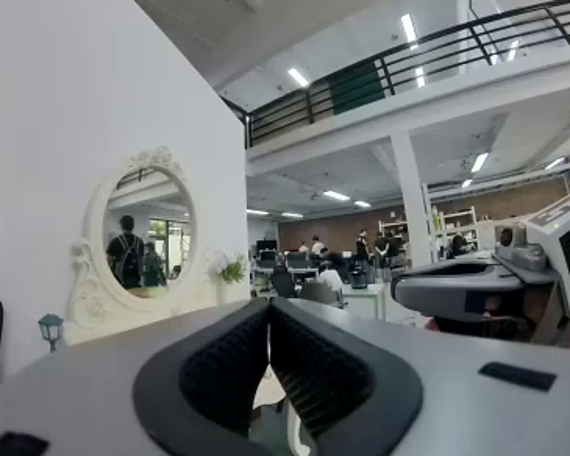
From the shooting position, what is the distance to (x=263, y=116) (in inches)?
156.10

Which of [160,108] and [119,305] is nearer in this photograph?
[119,305]

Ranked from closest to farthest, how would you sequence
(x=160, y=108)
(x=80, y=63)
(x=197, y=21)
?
1. (x=80, y=63)
2. (x=160, y=108)
3. (x=197, y=21)

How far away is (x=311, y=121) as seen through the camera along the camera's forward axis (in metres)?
3.59

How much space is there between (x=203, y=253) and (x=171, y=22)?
5139mm

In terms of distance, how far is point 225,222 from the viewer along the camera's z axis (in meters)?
1.37

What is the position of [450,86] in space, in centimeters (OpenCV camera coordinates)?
(211.8, -164.0, 227.5)

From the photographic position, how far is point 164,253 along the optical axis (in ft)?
3.33

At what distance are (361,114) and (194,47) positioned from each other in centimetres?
409.4

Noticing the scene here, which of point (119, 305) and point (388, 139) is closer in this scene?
point (119, 305)

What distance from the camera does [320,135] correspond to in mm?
3314

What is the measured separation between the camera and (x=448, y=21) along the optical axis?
3.15m

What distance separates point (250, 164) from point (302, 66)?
2787 mm

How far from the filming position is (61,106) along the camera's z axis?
0.60 meters

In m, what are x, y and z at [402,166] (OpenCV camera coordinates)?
(1.464, -0.716, 2.704)

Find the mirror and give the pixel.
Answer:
[144, 233]

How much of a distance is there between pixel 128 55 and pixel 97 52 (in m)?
0.17

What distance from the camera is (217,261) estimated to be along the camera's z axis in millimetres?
1257
